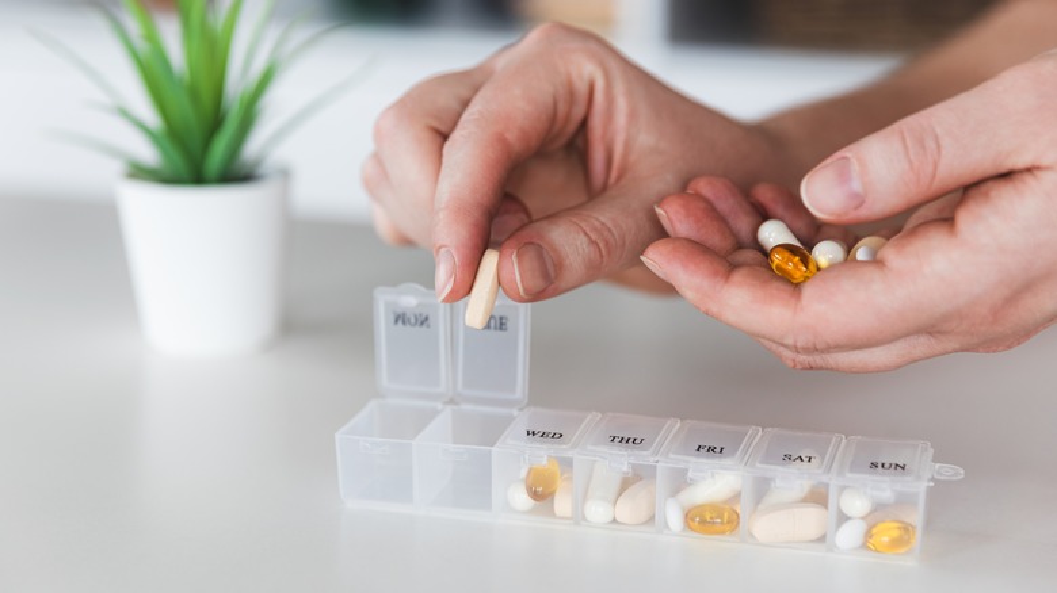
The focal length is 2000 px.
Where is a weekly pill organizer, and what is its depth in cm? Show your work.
Pixel: (606, 458)
Opposite edges: (367, 404), (920, 517)
Apparent size = √((920 - 367)² + (517 - 404)²) = 564 px
Real size ≈ 14.2 cm
Distance from the camera = focal length × real size / apparent size = 2000 × 14.2 / 564 = 50.4 cm
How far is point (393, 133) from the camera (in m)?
0.597
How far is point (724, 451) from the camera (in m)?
0.499
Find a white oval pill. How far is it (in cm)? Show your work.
Pixel: (789, 523)
Opposite edges: (750, 527), (827, 519)
Apparent size = √((827 - 750)² + (527 - 519)²) = 77 px
Real size ≈ 1.9 cm
Distance from the camera = focal length × real size / apparent size = 2000 × 1.9 / 77 = 49.4 cm
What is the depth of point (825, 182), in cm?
49.5
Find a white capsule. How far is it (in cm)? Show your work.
Pixel: (484, 291)
Opposite edges: (474, 328), (493, 249)
Apparent size = √((493 - 474)² + (328 - 249)²) = 81 px
Real size ≈ 2.1 cm
Distance from the camera = focal length × real size / apparent size = 2000 × 2.1 / 81 = 51.9 cm
